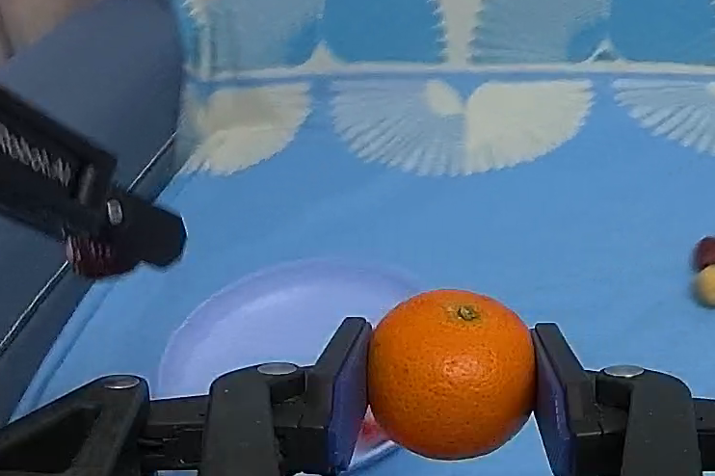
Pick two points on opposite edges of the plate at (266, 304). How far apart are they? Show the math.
Actual size ≈ 18.4 cm
Edges: (165, 349), (416, 281)
Size in pixels = √((416 - 165)² + (349 - 281)²) = 260 px
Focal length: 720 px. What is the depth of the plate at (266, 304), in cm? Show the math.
Distance = focal length × actual size / size in pixels = 720 × 18.4 / 260 = 51.0 cm
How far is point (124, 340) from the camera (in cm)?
49.6
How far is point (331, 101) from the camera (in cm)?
77.5
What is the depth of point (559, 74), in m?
0.760
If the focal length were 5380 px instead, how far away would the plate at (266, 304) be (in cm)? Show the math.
Distance = focal length × actual size / size in pixels = 5380 × 18.4 / 260 = 380.7 cm
